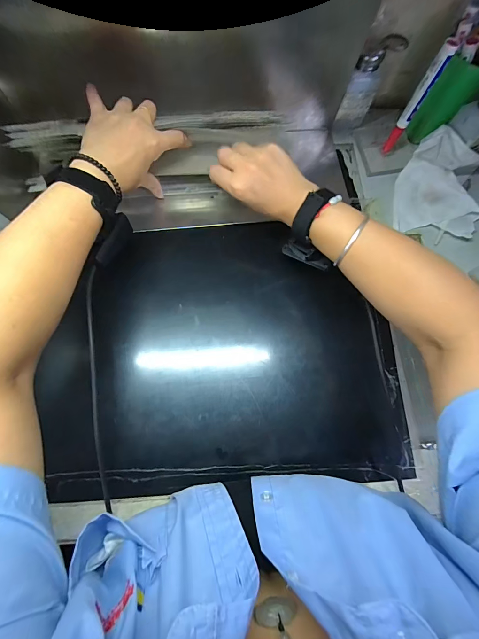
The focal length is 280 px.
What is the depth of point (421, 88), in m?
0.385
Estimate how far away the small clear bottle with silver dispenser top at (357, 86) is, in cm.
44.1
